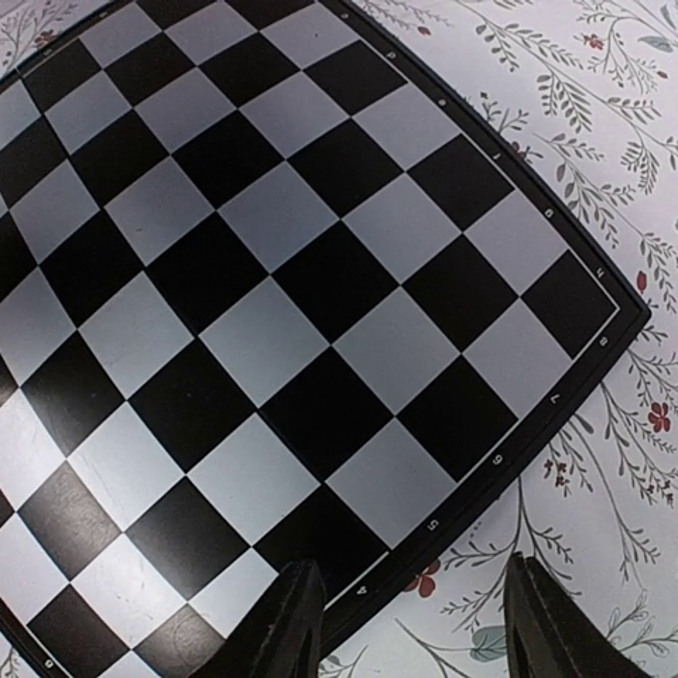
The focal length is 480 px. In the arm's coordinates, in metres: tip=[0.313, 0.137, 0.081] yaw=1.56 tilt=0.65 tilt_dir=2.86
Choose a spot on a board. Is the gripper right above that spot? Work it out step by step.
Board: pixel (281, 314)
Where the gripper would land: (375, 528)
Offset right in the picture ≈ -0.030 m
Offset up in the picture ≈ 0.070 m
Picture right, in the arm's axes = (cos(yaw), sin(yaw)) = (cos(1.56), sin(1.56)) = (0.011, 1.000)
Picture up, in the arm's axes = (-sin(yaw), cos(yaw)) = (-1.000, 0.011)
Move = offset right × picture right + offset up × picture up = -0.030 × (0.011, 1.000) + 0.070 × (-1.000, 0.011) = (-0.070, -0.029) m
New position = tip + move = (0.313, 0.137) + (-0.070, -0.029) = (0.243, 0.108) m
Length of the move = √((-0.070)² + (-0.029)²) = 0.076 m
Lined up (within 0.02 m)? 0.076 ≥ 0.02, so no
